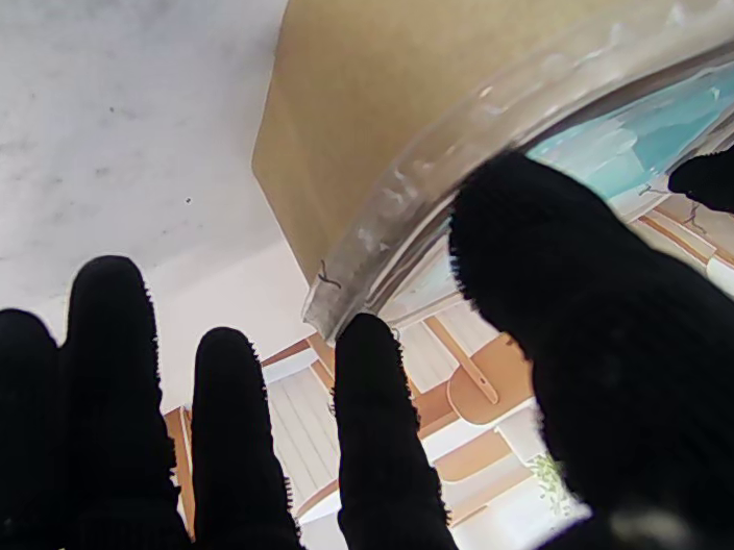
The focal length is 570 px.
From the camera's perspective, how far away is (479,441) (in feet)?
1.558

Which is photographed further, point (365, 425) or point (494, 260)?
point (365, 425)

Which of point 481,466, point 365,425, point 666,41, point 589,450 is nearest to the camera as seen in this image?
point 589,450

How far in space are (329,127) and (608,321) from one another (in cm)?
7.5

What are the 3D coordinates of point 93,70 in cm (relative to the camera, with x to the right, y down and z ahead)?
(-5.3, -4.0, 10.5)

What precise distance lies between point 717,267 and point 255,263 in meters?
0.524

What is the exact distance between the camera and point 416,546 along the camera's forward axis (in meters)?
0.102

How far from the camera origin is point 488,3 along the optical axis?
0.323ft

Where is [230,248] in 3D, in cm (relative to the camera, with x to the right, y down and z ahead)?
(-5.1, -1.0, 20.8)

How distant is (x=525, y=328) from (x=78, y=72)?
0.302ft

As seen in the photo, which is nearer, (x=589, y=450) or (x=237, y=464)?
(x=589, y=450)

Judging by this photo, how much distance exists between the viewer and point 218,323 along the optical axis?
10.65 inches

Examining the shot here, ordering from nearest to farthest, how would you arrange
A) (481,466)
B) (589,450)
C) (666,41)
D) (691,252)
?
(589,450)
(666,41)
(481,466)
(691,252)

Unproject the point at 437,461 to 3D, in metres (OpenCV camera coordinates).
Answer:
(0.054, 0.150, 0.467)

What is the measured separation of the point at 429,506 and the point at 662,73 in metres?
0.088

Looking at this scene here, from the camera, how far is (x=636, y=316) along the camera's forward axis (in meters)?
0.065

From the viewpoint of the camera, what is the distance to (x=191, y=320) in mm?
249

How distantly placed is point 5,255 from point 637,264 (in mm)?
140

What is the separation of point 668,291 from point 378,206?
5.0cm

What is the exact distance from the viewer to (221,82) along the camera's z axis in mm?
130

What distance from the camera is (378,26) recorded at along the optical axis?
0.107m

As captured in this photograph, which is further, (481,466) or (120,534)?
(481,466)

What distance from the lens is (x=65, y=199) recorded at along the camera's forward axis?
0.131 meters
